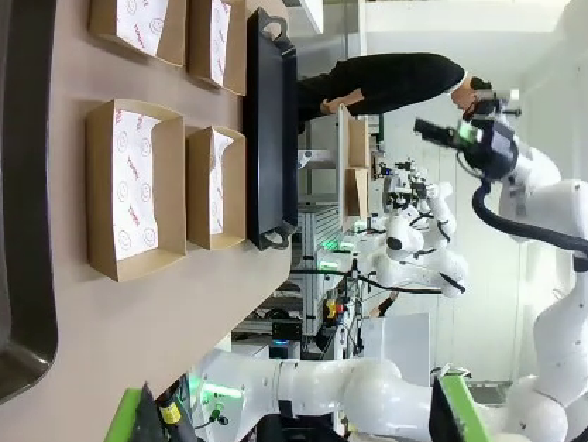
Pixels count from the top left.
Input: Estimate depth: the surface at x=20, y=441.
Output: 11.7 in
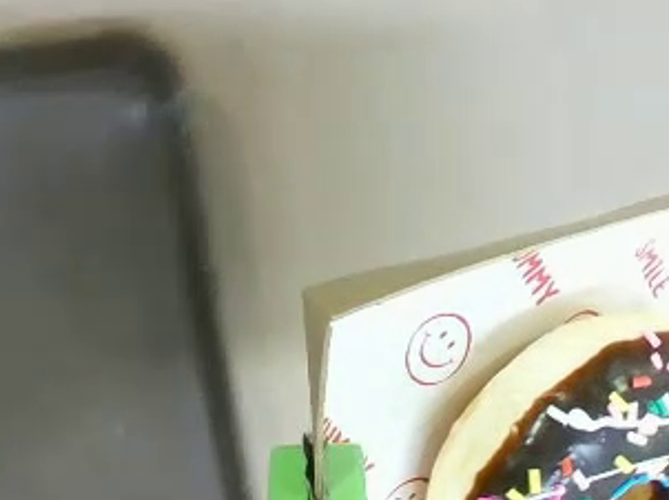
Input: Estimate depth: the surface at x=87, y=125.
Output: 14.0 in
